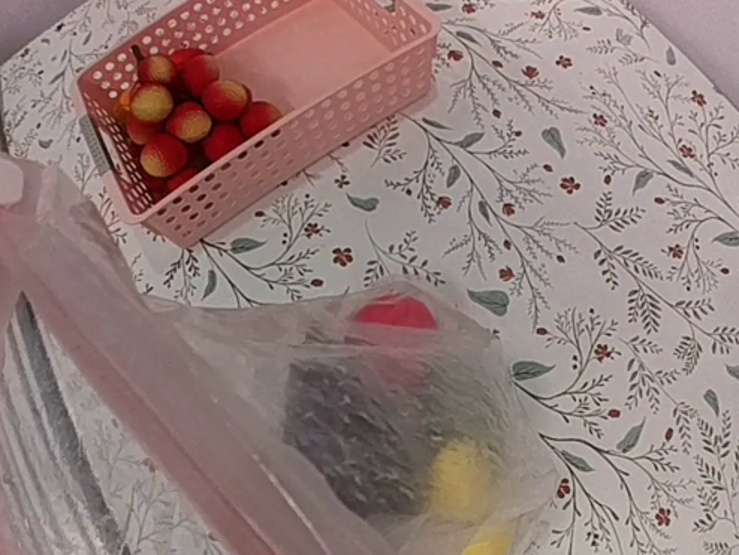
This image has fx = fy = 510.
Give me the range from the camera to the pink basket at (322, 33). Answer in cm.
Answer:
48.6 centimetres
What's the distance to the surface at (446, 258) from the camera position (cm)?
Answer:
39.6 centimetres
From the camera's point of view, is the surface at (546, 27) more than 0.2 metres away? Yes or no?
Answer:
yes
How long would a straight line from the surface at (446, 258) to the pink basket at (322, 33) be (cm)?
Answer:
27.6 centimetres
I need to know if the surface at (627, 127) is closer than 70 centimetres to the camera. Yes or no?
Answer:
yes
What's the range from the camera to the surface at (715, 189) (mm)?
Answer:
389 millimetres
